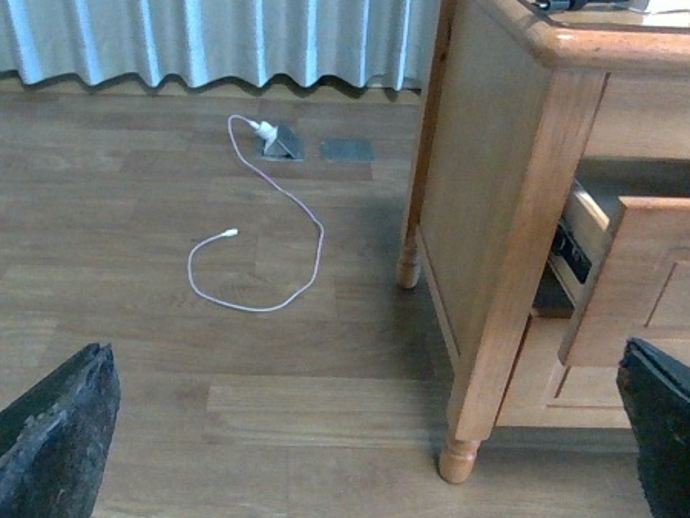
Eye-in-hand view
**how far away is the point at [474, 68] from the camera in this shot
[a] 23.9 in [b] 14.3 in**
a

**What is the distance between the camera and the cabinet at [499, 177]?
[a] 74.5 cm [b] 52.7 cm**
b

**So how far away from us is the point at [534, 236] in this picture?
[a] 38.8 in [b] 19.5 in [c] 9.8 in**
b

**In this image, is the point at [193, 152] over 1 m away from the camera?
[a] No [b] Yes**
b

